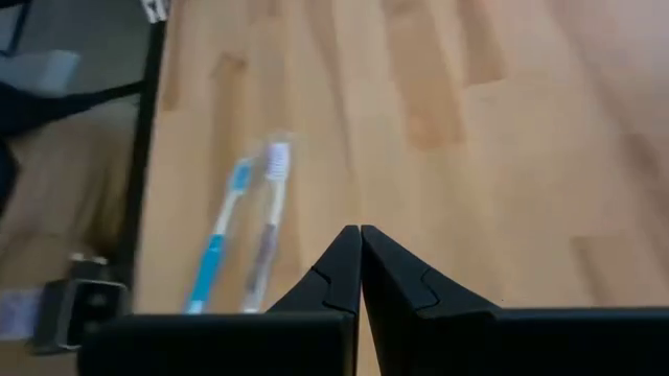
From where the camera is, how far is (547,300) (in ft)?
0.67

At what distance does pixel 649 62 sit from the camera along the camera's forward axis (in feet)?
0.80

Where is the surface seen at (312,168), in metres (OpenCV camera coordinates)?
(-0.016, -0.013, 0.270)

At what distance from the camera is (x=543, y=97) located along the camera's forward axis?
0.25 metres

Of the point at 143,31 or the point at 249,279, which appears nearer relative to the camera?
the point at 249,279

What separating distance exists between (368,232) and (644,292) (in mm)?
201

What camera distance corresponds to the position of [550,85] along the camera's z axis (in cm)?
25.3

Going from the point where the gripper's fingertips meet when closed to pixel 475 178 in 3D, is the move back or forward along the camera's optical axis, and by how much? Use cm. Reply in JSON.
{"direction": "forward", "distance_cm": 13.1}

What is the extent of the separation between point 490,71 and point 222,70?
0.794 feet

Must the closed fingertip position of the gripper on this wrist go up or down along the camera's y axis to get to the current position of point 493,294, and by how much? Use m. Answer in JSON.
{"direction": "down", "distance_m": 0.049}

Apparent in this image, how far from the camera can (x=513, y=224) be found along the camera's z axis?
8.80 inches

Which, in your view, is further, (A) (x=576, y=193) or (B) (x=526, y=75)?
(B) (x=526, y=75)

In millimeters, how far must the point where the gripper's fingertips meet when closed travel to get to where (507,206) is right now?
160

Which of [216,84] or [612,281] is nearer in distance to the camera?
[612,281]

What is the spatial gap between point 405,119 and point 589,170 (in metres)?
0.13

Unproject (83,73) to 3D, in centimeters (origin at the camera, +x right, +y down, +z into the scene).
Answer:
(-27.8, -12.4, 37.5)

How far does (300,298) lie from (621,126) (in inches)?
10.71

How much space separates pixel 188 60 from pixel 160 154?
0.349 ft

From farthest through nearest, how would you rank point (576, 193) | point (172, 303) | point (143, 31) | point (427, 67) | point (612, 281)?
1. point (143, 31)
2. point (427, 67)
3. point (172, 303)
4. point (576, 193)
5. point (612, 281)

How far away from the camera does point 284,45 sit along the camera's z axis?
324 millimetres

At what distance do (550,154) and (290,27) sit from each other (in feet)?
0.83

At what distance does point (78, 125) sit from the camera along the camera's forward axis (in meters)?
0.35

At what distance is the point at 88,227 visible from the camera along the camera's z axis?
11.70 inches

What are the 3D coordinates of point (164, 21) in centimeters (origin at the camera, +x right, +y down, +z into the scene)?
(-18.7, -18.3, 37.6)

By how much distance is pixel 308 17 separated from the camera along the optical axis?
33.2 cm

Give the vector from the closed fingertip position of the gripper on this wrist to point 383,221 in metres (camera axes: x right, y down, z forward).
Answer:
(0.025, 0.008, 0.133)

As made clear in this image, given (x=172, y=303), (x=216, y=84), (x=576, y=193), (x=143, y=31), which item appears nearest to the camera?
(x=576, y=193)
